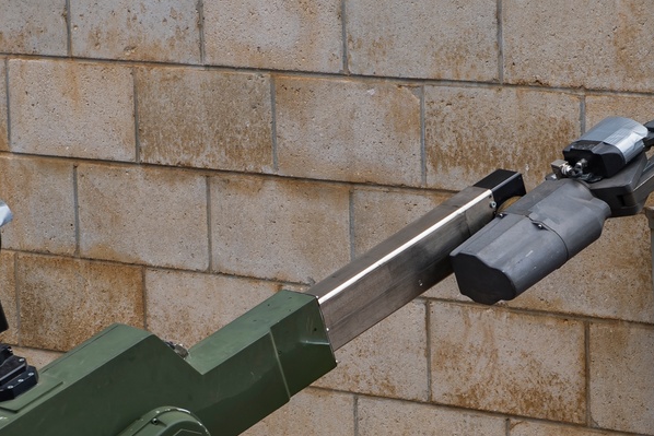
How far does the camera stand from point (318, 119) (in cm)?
1120

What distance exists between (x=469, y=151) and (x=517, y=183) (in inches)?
117

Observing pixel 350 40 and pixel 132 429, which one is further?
pixel 350 40

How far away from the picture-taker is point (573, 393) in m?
10.6

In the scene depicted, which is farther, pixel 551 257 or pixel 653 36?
pixel 653 36

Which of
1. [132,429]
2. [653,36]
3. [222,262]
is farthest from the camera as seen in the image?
[222,262]

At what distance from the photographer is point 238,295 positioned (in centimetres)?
1175

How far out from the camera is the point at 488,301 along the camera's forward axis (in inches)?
267

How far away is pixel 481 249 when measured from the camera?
6.76 meters

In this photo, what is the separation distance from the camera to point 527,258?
6725mm

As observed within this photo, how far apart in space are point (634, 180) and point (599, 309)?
307 centimetres

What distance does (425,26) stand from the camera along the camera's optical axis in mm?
10657

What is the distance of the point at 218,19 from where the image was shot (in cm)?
1146

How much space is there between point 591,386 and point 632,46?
50.6 inches

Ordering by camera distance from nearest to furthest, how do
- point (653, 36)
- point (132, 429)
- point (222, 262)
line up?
1. point (132, 429)
2. point (653, 36)
3. point (222, 262)

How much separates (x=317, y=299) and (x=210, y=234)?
4.89 m

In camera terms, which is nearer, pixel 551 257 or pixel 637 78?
pixel 551 257

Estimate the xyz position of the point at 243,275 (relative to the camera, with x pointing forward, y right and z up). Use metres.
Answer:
(11.70, -0.32, -0.22)

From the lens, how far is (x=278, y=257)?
1155 cm

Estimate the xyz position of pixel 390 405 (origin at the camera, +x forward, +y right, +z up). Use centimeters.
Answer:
(1132, 24, -70)

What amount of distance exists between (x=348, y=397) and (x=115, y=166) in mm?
1423

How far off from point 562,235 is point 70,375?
1.27 metres

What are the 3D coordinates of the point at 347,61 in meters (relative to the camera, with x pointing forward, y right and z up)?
(11.03, 0.07, 0.57)
